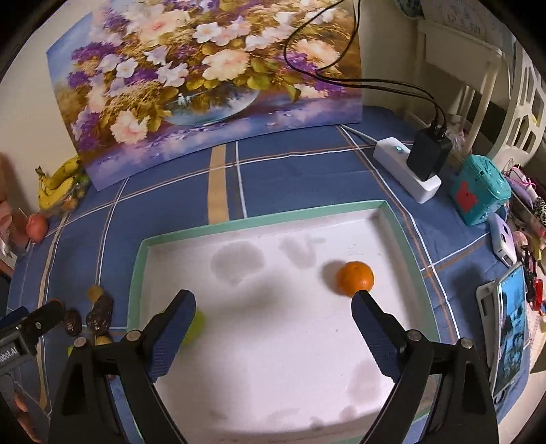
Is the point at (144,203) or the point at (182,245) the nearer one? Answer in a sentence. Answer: Weighing the point at (144,203) against the point at (182,245) for camera distance, the nearer is the point at (182,245).
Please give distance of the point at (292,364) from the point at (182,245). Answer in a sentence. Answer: As the crow flies, the point at (292,364) to the point at (182,245) is 173 millimetres.
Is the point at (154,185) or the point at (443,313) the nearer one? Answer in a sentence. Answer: Between the point at (154,185) and the point at (443,313), the one closer to the camera is the point at (443,313).
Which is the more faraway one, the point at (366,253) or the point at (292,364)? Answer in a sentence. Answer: Between the point at (292,364) and the point at (366,253), the one that lies farther from the camera is the point at (366,253).
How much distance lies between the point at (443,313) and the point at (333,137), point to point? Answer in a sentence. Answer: The direct distance between the point at (443,313) and the point at (333,137) works out to 314 millimetres.
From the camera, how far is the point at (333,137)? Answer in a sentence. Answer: Measured from the camera, the point at (333,137) is 325 millimetres away.
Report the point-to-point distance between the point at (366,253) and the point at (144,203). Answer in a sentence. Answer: Taking depth into account, the point at (366,253) and the point at (144,203) are 320 millimetres apart.
